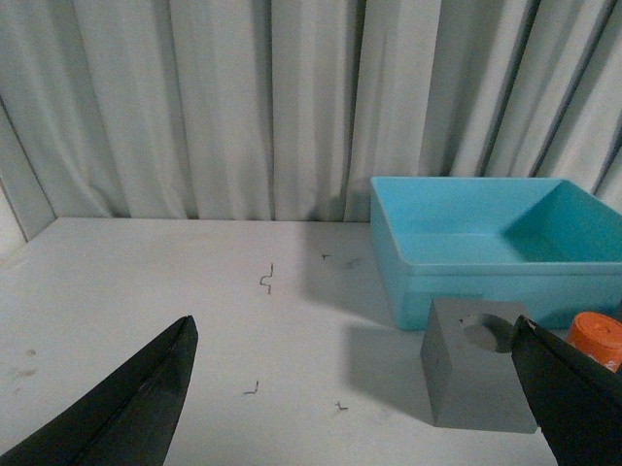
1. Depth estimate for the point at <506, 184>, please. (in m)
0.603
2. Depth estimate for the point at <2, 180>, please. (in m)
0.578
3. Depth estimate for the point at <469, 282>, please. (in m)
0.411
